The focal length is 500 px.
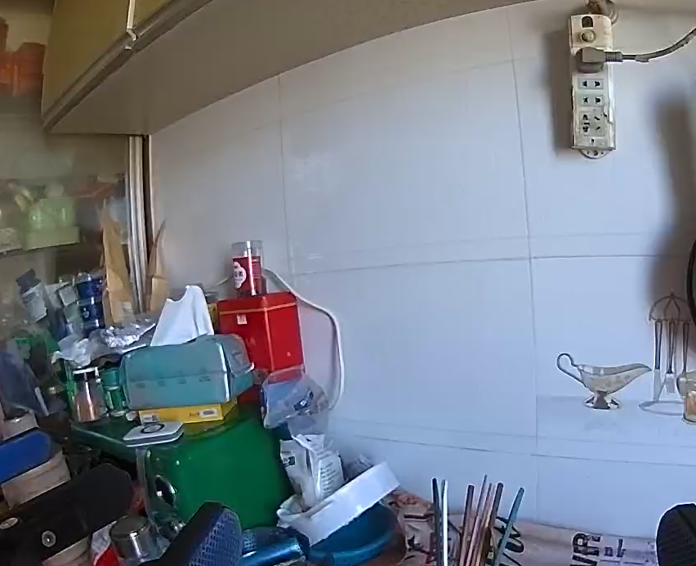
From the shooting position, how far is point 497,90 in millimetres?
674

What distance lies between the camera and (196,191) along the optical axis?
1.066 m

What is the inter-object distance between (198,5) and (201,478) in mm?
661

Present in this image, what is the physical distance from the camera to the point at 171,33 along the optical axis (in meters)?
0.652

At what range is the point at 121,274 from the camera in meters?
0.983

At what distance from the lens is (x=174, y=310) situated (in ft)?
2.706

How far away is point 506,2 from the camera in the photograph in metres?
0.636

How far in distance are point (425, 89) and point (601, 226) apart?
33.9 centimetres

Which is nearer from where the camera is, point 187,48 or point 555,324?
point 555,324

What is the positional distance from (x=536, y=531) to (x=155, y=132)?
1.172m

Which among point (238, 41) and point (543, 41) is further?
point (238, 41)

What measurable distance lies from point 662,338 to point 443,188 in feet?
1.246

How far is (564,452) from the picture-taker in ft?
2.158

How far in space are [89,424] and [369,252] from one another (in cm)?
62.0

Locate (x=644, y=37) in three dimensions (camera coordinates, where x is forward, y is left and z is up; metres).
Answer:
(0.538, -0.370, 0.353)

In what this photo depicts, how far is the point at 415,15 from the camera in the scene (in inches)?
27.21

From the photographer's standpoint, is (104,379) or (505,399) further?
(104,379)

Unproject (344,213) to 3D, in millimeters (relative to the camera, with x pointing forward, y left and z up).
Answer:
(844, 8, 117)

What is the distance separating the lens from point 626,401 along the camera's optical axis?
0.600 metres

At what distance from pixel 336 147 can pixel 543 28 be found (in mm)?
386

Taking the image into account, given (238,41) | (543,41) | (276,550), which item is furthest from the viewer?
(238,41)

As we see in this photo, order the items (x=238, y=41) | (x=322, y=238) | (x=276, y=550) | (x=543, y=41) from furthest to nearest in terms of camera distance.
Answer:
(x=322, y=238), (x=238, y=41), (x=276, y=550), (x=543, y=41)

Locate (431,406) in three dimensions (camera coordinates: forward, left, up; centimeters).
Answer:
(78.1, -13.2, -19.7)
